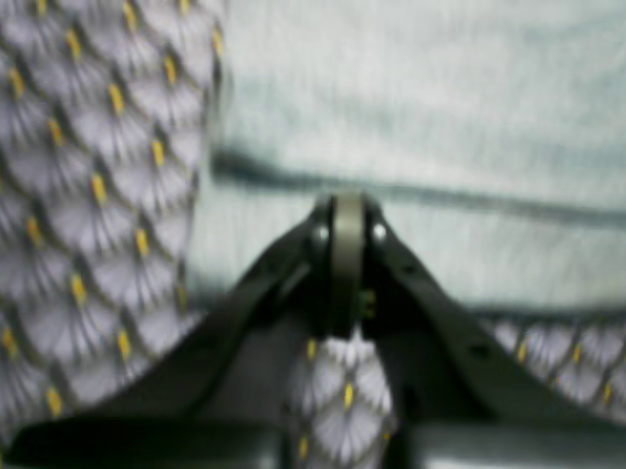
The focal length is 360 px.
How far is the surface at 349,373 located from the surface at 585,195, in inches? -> roughly 7.4 in
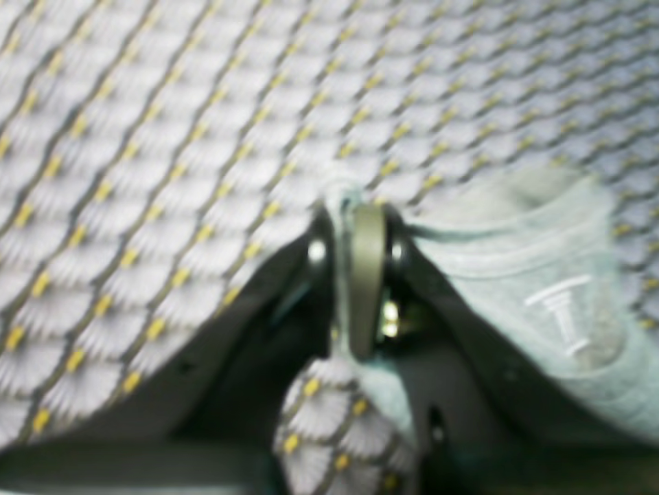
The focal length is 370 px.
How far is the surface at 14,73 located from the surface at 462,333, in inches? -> roughly 9.8 in
